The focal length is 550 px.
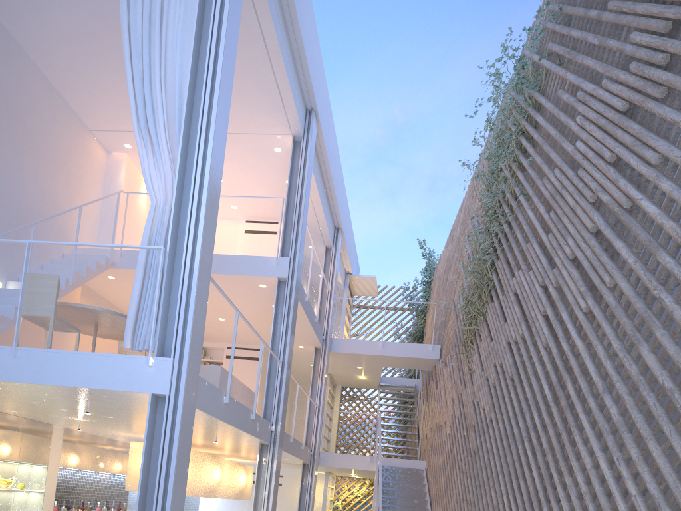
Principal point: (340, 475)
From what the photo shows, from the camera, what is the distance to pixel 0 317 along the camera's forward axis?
334 cm

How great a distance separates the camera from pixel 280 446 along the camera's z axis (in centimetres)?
434

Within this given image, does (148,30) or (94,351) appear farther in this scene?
(94,351)

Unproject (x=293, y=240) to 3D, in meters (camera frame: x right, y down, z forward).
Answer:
(-0.37, -1.87, 4.35)

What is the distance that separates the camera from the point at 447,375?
5.29 meters

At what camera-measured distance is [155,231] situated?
103 inches

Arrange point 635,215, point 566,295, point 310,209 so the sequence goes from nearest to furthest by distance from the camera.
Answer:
point 635,215 < point 566,295 < point 310,209

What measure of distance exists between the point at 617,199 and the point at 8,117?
3964 millimetres

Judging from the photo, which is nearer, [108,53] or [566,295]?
[566,295]

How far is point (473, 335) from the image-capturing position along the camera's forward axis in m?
4.31

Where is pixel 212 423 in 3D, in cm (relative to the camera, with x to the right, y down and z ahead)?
(-77, -32, 331)

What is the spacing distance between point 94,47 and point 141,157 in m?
1.89

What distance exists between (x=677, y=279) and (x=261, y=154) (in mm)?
4154

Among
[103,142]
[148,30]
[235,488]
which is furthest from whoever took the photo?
[235,488]

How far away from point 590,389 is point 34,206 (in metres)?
4.11

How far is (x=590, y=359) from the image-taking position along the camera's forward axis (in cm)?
211

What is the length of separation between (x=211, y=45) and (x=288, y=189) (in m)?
1.93

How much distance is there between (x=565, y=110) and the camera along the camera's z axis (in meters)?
2.86

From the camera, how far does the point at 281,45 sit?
3.59m

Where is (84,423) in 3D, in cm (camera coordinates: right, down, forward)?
(-193, -39, 411)

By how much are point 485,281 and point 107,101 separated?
3.23 metres

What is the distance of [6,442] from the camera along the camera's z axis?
3.98m
